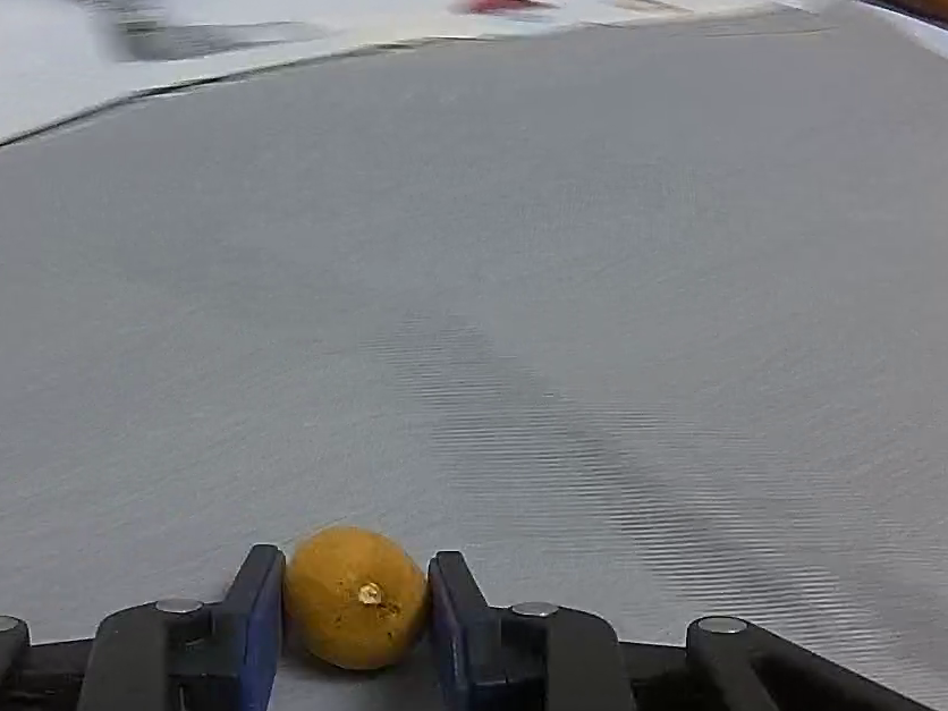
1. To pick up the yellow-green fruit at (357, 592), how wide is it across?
~2.2 cm
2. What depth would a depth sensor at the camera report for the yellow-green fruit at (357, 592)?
~12.5 cm
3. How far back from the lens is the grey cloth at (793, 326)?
~23.7 cm
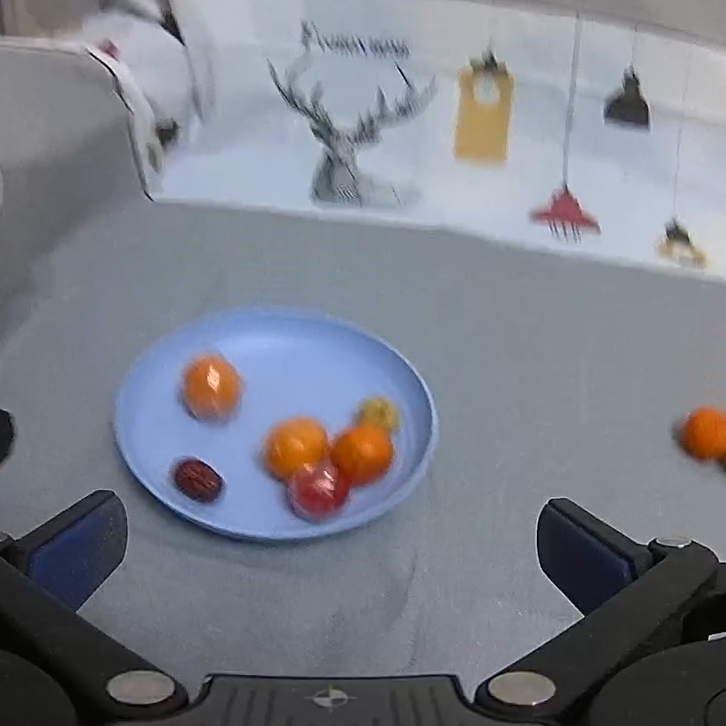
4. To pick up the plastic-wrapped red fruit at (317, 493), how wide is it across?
~3.0 cm
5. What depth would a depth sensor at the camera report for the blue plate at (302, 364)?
~45.2 cm
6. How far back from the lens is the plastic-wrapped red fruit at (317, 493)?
~34.5 cm
